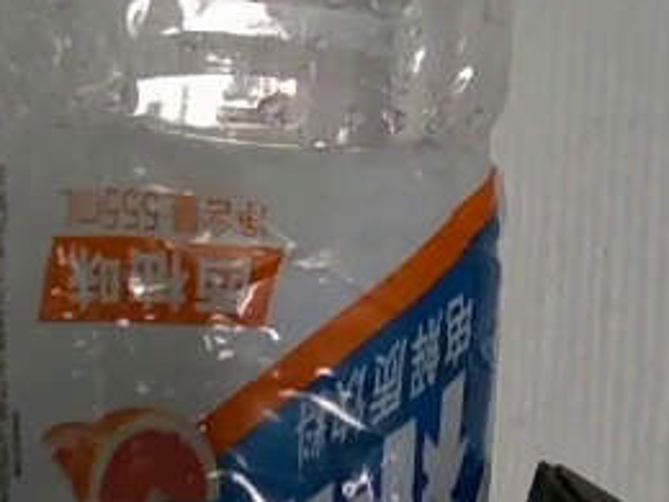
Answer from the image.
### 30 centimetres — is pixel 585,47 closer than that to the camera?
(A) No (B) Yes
(B) Yes

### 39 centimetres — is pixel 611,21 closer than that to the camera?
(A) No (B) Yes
(B) Yes

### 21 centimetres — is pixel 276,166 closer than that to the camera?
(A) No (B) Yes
(B) Yes

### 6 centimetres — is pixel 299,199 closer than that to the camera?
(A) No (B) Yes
(A) No

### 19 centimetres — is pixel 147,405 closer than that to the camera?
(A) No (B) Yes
(B) Yes

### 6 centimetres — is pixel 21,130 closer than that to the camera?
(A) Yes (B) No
(B) No

